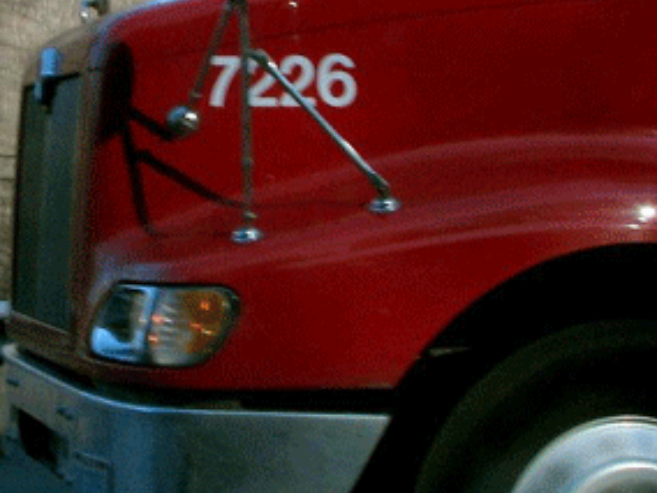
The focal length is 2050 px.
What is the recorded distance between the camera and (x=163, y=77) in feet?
15.6

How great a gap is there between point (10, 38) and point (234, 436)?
6829 millimetres

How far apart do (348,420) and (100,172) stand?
0.87 meters

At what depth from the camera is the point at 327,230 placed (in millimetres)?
4449

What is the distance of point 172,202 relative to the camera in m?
4.69

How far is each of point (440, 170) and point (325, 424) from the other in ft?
2.13

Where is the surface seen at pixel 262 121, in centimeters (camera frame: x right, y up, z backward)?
(-15, 28, -465)

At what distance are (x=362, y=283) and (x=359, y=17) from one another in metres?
0.69

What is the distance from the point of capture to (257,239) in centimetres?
442

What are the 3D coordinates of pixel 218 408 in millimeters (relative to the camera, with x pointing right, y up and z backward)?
(-232, -340, -4340)

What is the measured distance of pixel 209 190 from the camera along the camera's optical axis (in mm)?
4659

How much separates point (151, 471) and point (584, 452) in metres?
0.94

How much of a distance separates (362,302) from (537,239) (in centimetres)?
40

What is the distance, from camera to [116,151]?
474cm

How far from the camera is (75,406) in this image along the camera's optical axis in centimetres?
465

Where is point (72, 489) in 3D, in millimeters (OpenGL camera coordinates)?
(-583, -555, -4688)

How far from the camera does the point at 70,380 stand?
4891mm

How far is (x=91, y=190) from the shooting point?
4.80 metres
